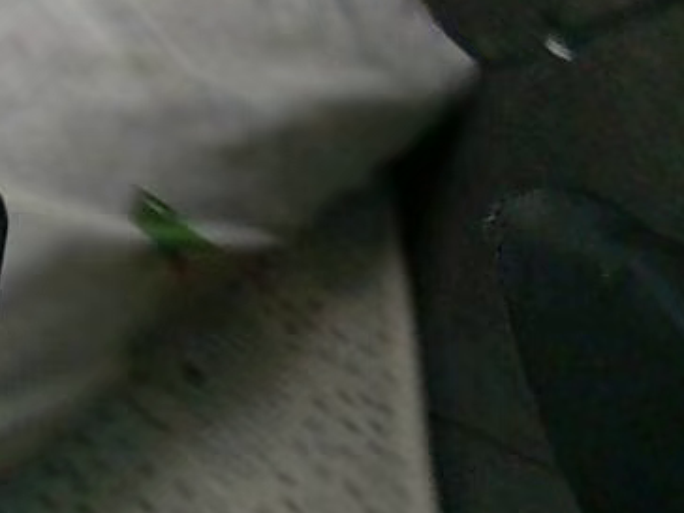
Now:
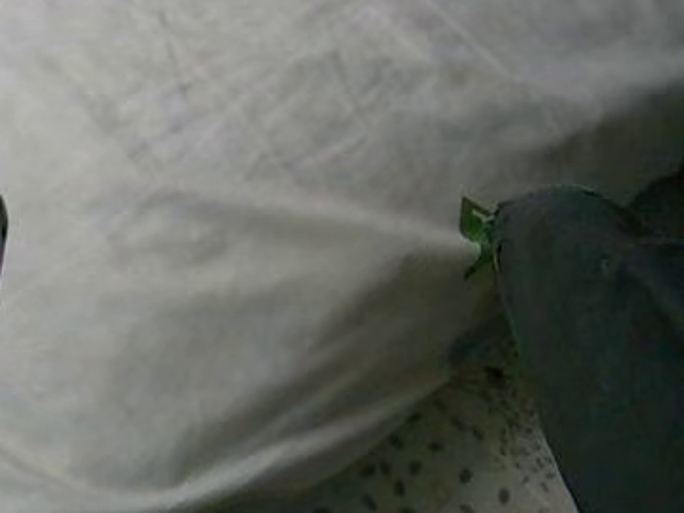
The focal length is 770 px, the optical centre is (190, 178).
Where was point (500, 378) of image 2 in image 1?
[194, 374]
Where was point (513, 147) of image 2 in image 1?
[191, 142]
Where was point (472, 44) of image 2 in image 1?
[162, 40]
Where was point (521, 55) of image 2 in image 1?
[210, 56]
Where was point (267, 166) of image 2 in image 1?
out of view
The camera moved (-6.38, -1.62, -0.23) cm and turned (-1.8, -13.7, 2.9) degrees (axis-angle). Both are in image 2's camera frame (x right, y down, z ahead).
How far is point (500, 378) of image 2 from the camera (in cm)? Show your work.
Same point in image 1: (194, 374)
Lens distortion: small
Without the rotation = (194, 374) rotated by (1.8, 13.7, -2.9) degrees = (391, 349)
Disparity in x = 391 - 500 = -109 px
Pixels from centre = 391 - 190 = 201 px
Depth = (focal length × move right - pixels from centre × move ahead) / disparity = (770 × (-6.38) - 201 × (-0.23)) / (-109) = (-4912.6 - (-46.23)) / (-109) = -4866.37 / (-109) = 44.6 cm
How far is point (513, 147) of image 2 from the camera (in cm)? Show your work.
Same point in image 1: (191, 142)
Lens distortion: small
Without the rotation = (191, 142) rotated by (1.8, 13.7, -2.9) degrees = (376, 111)
Disparity in x = 376 - 513 = -137 px
Pixels from centre = 376 - 190 = 186 px
Depth = (focal length × move right - pixels from centre × move ahead) / disparity = (770 × (-6.38) - 186 × (-0.23)) / (-137) = (-4912.6 - (-42.78)) / (-137) = -4869.82 / (-137) = 35.5 cm
